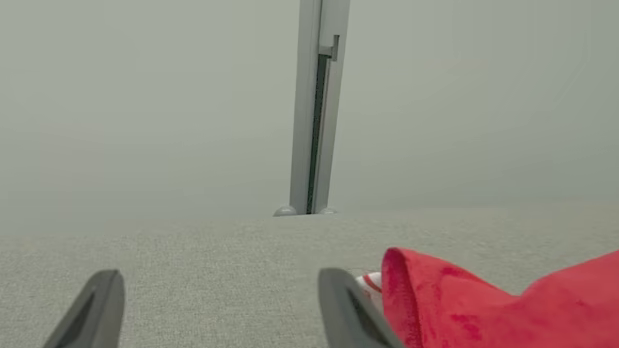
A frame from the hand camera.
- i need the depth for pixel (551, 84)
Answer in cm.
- 81.7 cm.
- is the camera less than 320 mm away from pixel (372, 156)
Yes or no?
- No.
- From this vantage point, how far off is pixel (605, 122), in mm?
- 859 mm.
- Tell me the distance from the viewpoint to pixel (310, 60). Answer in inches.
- 29.1 in.
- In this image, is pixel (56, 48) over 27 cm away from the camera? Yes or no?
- Yes.
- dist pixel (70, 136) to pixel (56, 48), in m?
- 0.121 m.
